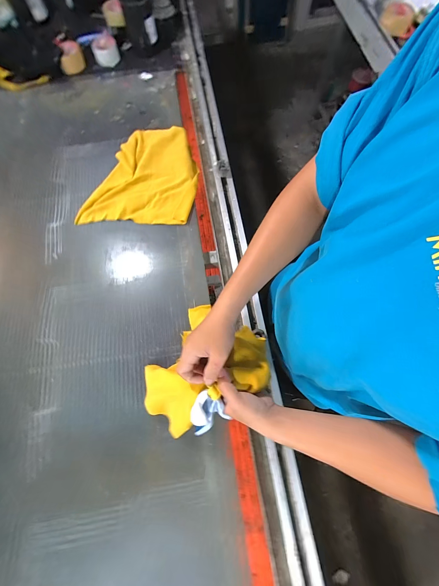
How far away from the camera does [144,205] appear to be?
0.697m

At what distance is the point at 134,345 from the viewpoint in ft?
1.878

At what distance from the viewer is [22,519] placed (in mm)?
463

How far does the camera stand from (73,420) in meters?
0.520

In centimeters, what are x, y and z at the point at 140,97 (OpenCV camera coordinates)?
(-28.0, -68.8, 83.0)

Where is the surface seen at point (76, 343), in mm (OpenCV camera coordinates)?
(-346, 121, 570)

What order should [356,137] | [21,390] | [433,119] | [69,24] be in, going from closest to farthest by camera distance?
1. [433,119]
2. [356,137]
3. [21,390]
4. [69,24]

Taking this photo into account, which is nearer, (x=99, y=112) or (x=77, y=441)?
(x=77, y=441)

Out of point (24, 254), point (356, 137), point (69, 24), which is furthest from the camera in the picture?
point (69, 24)

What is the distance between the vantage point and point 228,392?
1.266 ft

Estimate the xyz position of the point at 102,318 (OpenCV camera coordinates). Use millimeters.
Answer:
(-294, 65, 591)

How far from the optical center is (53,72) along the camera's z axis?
0.858 m

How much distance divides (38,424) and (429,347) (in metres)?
0.695

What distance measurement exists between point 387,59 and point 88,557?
1882mm

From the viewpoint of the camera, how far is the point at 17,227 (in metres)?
0.679

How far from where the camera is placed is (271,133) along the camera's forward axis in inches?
70.48

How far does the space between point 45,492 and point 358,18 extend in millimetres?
1777

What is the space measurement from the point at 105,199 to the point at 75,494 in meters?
0.714

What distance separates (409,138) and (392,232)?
2.92 inches

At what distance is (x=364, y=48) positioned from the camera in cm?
99.2

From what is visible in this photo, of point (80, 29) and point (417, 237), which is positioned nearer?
point (417, 237)

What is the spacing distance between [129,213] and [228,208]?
0.947 ft

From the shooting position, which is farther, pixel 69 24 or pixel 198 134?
pixel 69 24
